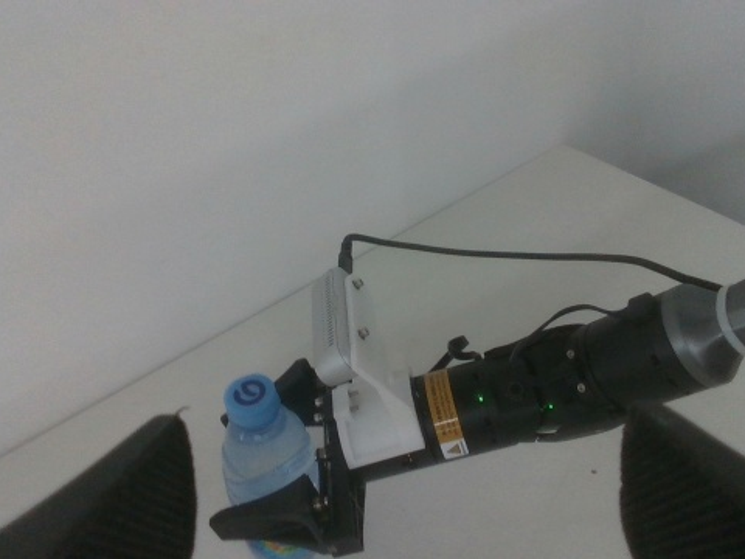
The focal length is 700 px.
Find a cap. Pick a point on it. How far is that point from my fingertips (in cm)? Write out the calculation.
Where the fingertips would meet: pixel (407, 462), depth ≈ 11.9 cm
Cap: pixel (250, 395), depth ≈ 42.1 cm
Forward = object depth − fingertip depth = 42.1 − 11.9 = 30.2 cm
Right of the fingertips ≈ -8.4 cm
Down from the fingertips ≈ 3.8 cm
Total distance = √(forward² + right² + down²) = √(30.2² + (-8.4)² + 3.8²) = 31.6 cm
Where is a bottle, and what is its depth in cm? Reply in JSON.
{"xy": [267, 451], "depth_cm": 41.6}
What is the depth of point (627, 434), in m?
0.116
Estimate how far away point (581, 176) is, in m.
0.880
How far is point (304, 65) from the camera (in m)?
0.630
